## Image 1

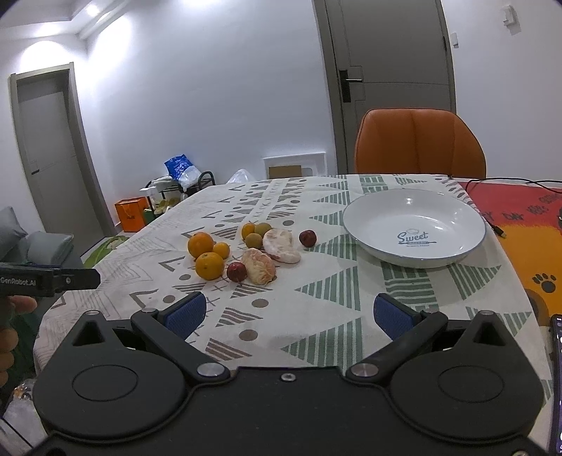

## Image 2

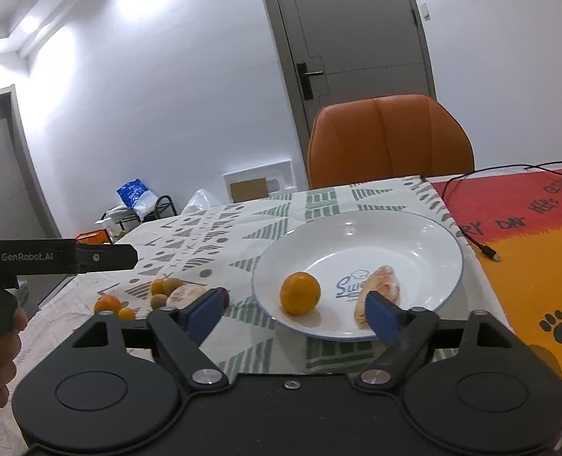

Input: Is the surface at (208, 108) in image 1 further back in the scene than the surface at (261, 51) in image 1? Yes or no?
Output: yes
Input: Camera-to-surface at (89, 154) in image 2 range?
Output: 197.5 centimetres
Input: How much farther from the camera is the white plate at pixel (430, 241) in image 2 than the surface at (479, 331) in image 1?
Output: 21.1 centimetres
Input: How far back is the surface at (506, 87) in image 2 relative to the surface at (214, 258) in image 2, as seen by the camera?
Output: 29.7 centimetres
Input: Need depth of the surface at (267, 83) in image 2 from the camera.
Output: 157.2 centimetres
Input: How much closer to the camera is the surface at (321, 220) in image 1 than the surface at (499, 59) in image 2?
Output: 24.0 centimetres
